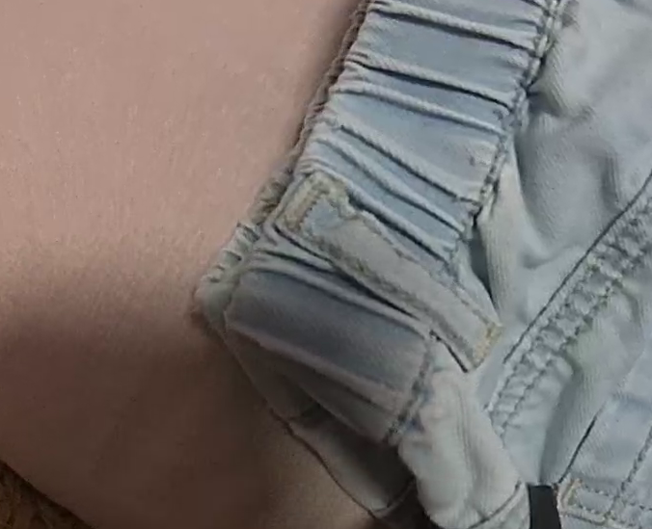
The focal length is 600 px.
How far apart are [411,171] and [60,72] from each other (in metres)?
0.084

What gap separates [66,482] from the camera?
3.69 inches

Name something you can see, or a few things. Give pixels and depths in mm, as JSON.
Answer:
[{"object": "elastic waistband", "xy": [433, 139], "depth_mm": 105}, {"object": "pink bed", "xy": [39, 131], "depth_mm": 115}]

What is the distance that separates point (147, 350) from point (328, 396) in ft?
0.114

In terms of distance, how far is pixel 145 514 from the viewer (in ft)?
0.313

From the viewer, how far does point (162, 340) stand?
0.105m

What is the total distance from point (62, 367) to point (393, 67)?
0.081 meters

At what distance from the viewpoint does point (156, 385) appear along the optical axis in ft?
0.335

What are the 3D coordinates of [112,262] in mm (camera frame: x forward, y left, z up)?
(108, 41, 2)

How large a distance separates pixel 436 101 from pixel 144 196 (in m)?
0.059

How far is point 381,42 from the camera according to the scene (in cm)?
10.8

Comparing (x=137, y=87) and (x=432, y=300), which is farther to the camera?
(x=137, y=87)

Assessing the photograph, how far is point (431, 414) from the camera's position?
0.092 m

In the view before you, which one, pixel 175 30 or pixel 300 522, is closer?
pixel 300 522

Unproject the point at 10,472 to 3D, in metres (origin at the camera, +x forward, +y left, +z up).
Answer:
(0.097, 0.063, -0.035)

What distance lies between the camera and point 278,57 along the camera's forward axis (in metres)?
0.132

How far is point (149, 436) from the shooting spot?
99 mm
